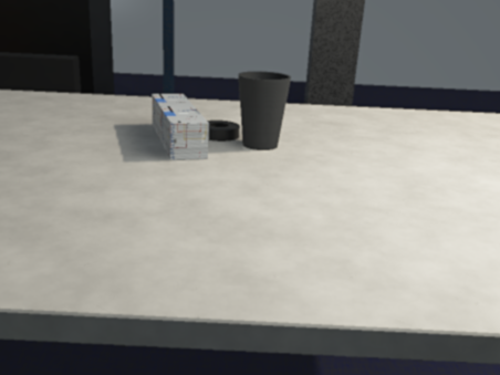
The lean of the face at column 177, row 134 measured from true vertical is 0°.
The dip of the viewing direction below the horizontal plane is 20°.
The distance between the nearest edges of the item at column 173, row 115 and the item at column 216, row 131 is 1.3cm.
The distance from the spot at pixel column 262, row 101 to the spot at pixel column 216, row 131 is 10.8cm.
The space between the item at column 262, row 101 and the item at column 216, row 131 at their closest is 1.8cm.
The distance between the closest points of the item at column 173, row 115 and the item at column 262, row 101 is 6.6cm.
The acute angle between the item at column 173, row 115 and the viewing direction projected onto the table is 18°.
